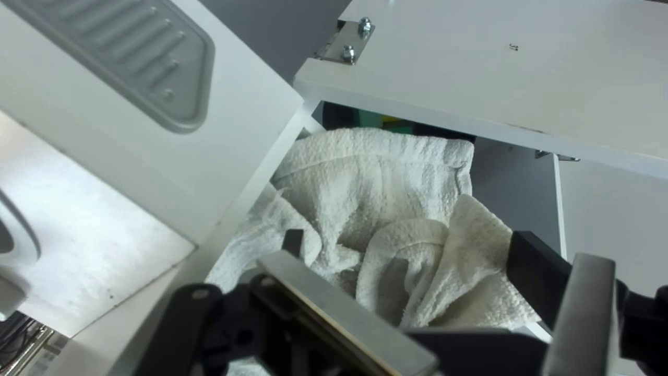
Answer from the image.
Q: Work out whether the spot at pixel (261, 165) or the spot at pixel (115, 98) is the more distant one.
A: the spot at pixel (261, 165)
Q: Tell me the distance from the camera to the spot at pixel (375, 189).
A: about 8.0in
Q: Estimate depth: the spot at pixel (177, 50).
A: about 5.5in
